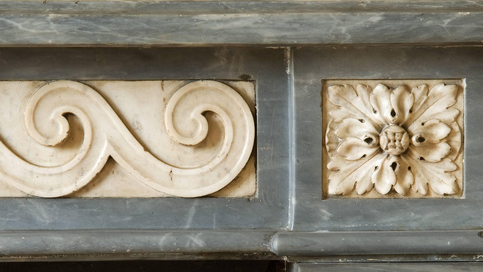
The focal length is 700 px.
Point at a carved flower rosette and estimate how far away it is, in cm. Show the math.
Location: (394, 138)
Edges: (326, 142), (461, 136)
Size in pixels = √((461 - 326)² + (142 - 136)²) = 135 px
Physical size ≈ 12.0 cm
Depth = focal length · physical size / size in pixels = 700 · 12.0 / 135 = 62.2 cm
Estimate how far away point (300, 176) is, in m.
0.615
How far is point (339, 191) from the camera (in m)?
0.617
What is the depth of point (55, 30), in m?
0.581
